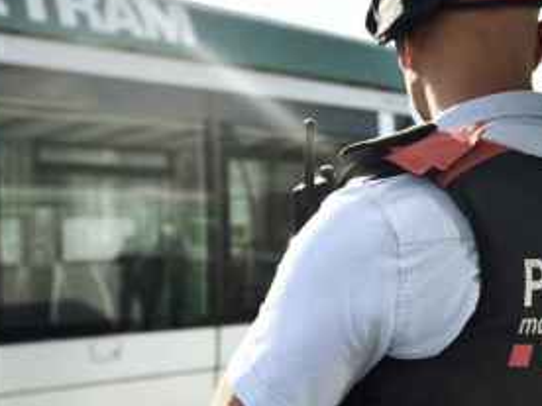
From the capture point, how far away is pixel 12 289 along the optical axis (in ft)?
18.1

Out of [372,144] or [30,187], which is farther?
[30,187]

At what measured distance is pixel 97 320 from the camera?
5880 millimetres

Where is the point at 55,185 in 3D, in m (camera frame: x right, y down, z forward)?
(-1.22, -0.10, 5.81)

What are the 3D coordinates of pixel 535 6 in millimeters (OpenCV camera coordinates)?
(398, -295, 1512)

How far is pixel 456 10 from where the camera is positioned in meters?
1.47

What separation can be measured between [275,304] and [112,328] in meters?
4.69

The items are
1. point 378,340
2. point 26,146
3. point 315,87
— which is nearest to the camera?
point 378,340

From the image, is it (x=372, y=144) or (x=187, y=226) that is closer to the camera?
(x=372, y=144)

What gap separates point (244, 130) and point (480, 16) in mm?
5184

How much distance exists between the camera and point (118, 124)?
6026 mm

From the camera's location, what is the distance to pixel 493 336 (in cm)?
142

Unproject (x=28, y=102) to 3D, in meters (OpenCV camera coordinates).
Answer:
(-1.33, -0.55, 5.64)

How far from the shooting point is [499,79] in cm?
152

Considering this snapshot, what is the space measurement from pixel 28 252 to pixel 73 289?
0.35 metres

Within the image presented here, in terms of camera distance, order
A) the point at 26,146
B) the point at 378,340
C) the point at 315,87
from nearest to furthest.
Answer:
the point at 378,340 < the point at 26,146 < the point at 315,87

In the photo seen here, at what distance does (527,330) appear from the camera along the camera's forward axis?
1.45m

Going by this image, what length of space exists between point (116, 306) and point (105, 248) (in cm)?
36

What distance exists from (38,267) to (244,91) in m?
1.83

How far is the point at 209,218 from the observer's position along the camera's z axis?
21.3ft

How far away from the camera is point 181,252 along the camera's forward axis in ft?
20.9

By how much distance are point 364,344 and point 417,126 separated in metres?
0.35

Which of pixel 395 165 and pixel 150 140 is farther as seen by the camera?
pixel 150 140
